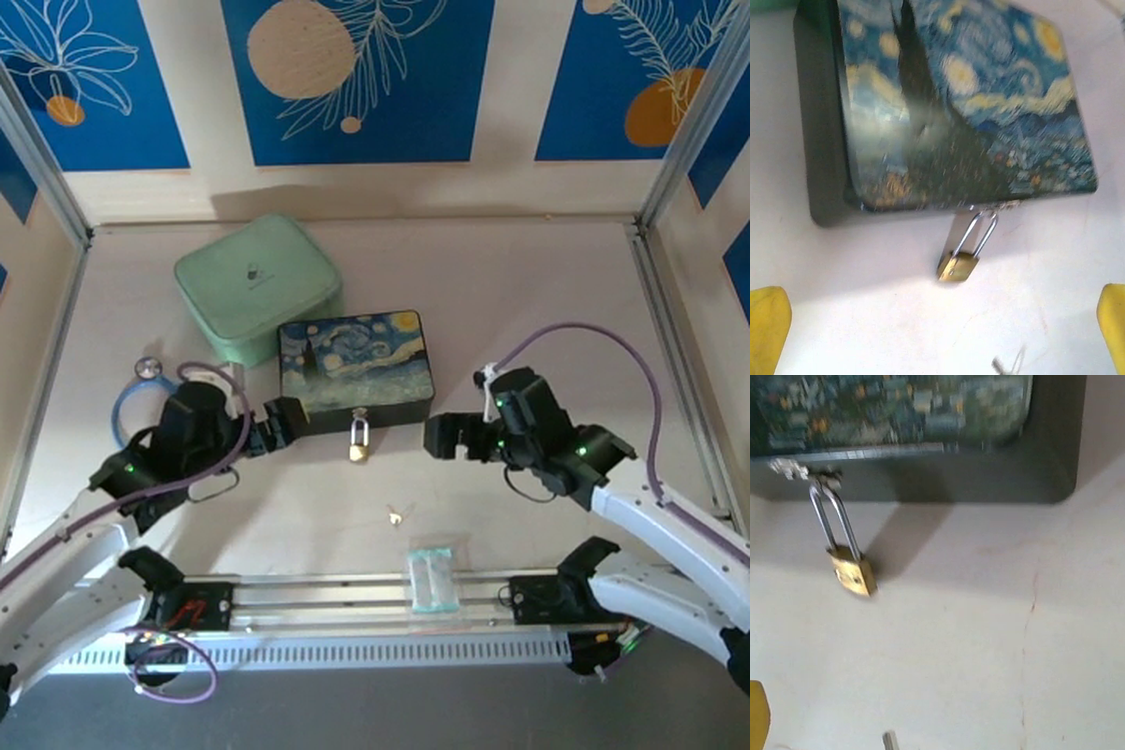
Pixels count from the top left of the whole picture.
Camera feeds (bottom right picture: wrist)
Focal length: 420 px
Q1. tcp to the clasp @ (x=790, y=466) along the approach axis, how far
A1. Around 12.7 centimetres forward.

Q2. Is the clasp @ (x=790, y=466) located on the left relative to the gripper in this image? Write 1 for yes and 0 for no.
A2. 1

